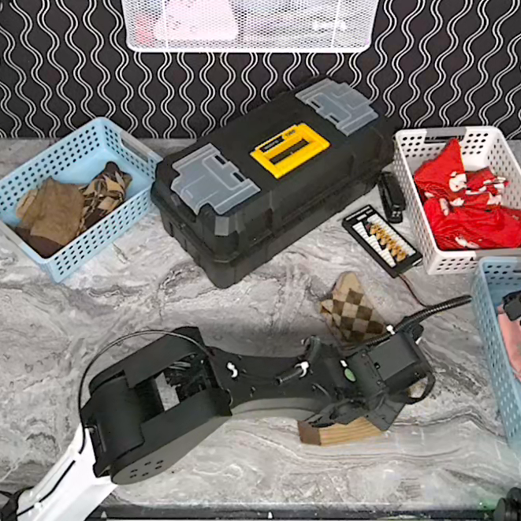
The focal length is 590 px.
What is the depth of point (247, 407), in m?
0.540
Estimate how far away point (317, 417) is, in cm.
63.5
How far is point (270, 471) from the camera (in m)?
0.829
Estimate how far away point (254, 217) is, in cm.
91.0
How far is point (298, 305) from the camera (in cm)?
99.1
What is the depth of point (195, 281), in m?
1.023
